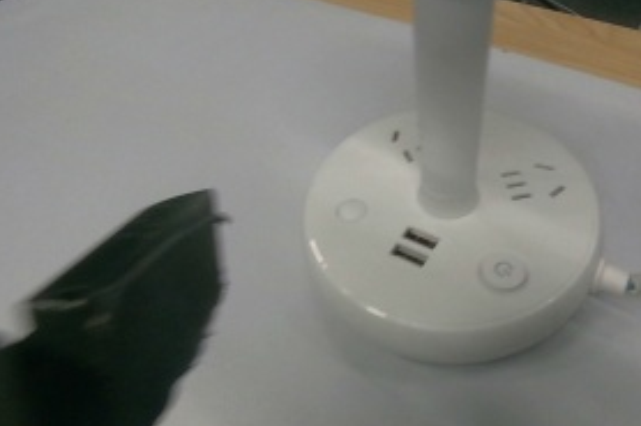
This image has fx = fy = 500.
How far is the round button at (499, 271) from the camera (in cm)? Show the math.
True size ≈ 1.7 cm
Opposite edges: (480, 271), (529, 271)
Size in pixels = 529 - 480 = 49 px
Distance from the camera = focal length × true size / size in pixels = 500 × 1.7 / 49 = 17.3 cm
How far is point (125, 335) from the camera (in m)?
0.058
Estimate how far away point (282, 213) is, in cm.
23.7
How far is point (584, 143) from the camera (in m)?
0.256
